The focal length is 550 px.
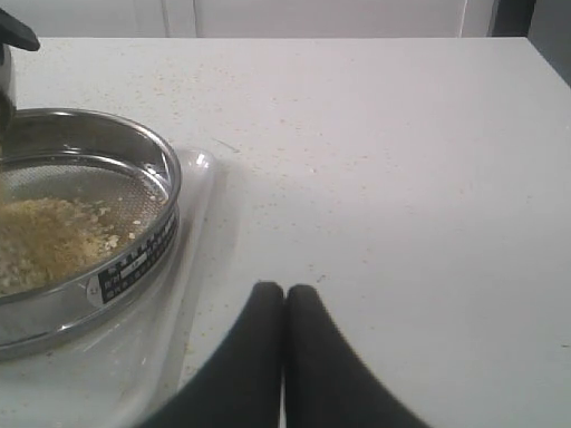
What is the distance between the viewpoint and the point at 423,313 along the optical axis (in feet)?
1.137

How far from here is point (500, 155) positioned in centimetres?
48.0

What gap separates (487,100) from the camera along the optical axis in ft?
1.834

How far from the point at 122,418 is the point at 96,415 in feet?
0.054

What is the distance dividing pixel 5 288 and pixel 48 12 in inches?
25.41

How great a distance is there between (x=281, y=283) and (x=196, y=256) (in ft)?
0.218

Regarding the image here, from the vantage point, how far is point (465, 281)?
1.200ft

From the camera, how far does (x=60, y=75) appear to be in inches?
25.55

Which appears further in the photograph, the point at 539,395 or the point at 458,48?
the point at 458,48

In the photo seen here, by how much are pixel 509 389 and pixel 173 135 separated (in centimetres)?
36.2

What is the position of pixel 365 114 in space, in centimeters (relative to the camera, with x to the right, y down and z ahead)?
(8.0, -10.0, 54.8)

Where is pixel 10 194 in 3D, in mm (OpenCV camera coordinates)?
(-220, -16, 443)

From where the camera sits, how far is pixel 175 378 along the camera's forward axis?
317mm

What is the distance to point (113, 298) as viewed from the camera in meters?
0.335

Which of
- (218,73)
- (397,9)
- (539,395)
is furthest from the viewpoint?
(397,9)

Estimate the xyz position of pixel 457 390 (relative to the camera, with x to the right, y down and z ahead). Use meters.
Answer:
(0.092, 0.094, 0.305)

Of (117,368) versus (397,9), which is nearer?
(117,368)

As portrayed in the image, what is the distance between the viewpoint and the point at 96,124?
17.40 inches

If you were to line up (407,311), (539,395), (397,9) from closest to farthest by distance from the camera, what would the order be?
(539,395) → (407,311) → (397,9)

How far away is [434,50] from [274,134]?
0.893ft

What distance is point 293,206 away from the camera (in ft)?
1.425

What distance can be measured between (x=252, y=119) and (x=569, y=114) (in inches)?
12.15

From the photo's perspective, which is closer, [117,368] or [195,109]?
[117,368]
